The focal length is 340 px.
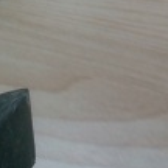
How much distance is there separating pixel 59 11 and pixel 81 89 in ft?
0.20

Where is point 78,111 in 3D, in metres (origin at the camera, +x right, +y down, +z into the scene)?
(-0.002, 0.013, 0.167)

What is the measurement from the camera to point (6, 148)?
0.08 m

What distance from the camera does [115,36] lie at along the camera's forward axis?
191mm

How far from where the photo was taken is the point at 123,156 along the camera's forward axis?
149 millimetres

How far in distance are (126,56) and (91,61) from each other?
0.063 ft

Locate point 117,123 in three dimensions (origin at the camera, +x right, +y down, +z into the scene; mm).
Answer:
(16, 19, 159)

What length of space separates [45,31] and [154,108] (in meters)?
0.08

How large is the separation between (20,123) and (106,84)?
0.09m

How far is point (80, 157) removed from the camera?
153 millimetres

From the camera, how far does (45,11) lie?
0.21m

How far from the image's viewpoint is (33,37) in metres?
0.20

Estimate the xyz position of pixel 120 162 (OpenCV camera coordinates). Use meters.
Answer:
(0.016, 0.035, 0.148)

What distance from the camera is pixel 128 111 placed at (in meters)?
0.16

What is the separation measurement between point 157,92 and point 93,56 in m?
0.04

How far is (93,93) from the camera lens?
6.75 inches

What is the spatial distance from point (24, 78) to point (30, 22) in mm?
41

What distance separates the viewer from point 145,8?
199 millimetres
